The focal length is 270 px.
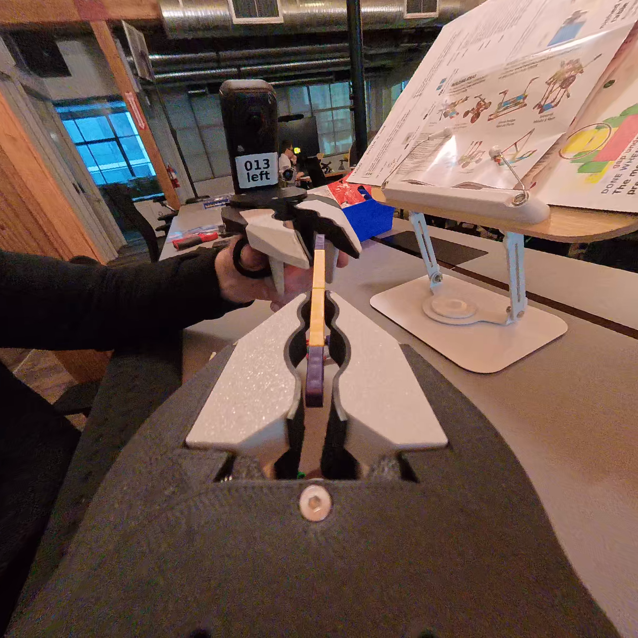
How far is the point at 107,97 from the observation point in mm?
4595

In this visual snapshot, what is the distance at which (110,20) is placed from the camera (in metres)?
3.42

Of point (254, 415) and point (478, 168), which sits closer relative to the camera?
point (254, 415)

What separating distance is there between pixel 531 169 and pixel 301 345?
266mm

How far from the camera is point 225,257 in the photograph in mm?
337

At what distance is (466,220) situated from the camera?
10.97 inches

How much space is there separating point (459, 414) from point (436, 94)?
48.2 centimetres

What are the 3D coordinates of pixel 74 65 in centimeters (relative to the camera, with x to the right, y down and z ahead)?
(-387.4, -400.5, 423.7)

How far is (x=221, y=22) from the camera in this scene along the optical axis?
3.46 m

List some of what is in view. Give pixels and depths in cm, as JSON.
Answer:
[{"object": "table", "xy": [517, 431], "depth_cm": 23.7}]

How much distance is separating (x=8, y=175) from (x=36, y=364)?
2.17 meters

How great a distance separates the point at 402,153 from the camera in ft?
1.30

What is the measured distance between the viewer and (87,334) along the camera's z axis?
1.171 ft

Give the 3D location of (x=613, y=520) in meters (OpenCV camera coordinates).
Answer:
(0.196, 0.134, 0.178)

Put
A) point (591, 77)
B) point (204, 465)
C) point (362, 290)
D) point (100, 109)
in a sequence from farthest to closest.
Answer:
point (100, 109), point (362, 290), point (591, 77), point (204, 465)

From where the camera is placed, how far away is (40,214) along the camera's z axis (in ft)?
1.89

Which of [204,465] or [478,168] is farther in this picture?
[478,168]

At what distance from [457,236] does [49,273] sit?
0.77 metres
